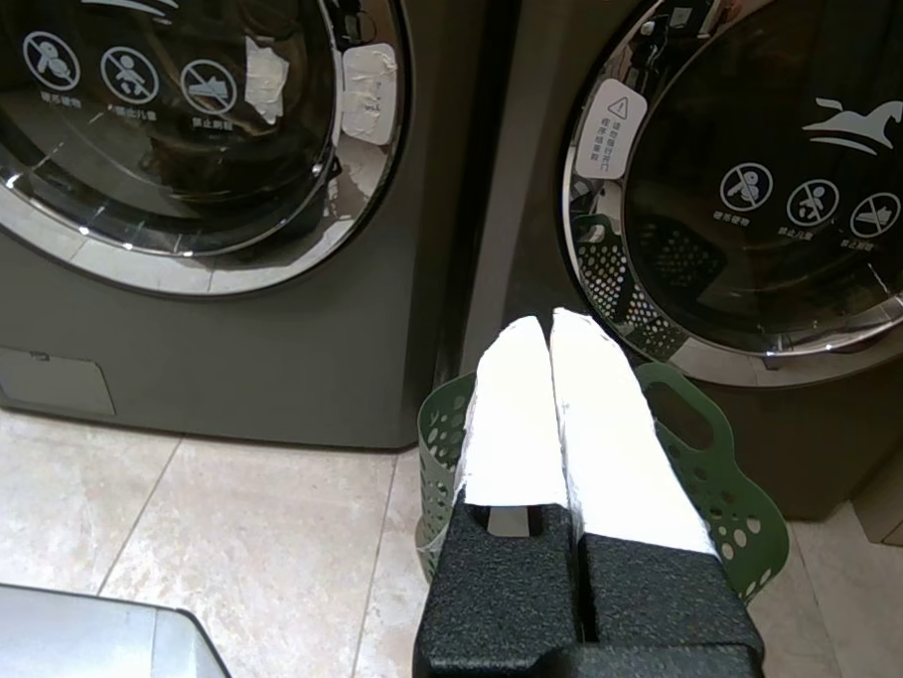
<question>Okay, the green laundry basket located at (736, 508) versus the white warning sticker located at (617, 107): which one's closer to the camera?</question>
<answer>the white warning sticker</answer>
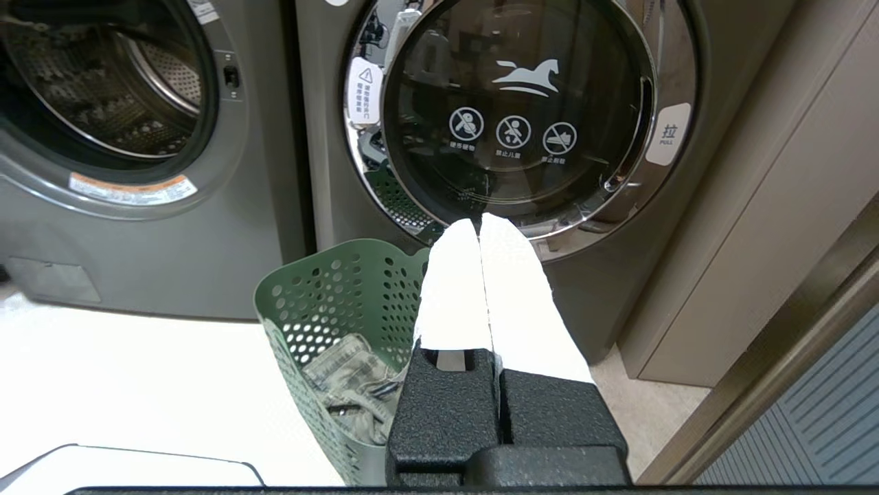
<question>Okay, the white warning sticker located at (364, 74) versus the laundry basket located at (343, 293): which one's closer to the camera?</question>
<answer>the white warning sticker</answer>
